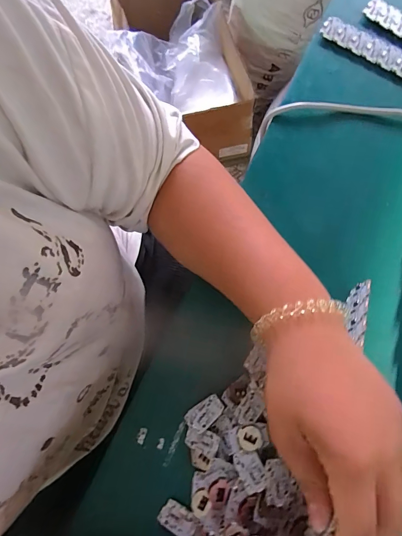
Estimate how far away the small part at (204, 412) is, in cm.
28.1
